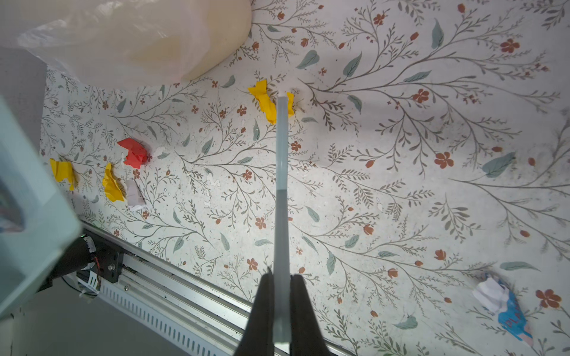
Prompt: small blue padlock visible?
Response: nope

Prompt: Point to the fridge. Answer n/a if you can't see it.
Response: n/a

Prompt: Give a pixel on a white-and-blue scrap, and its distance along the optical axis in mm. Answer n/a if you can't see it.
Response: x=503, y=304, 202 millimeters

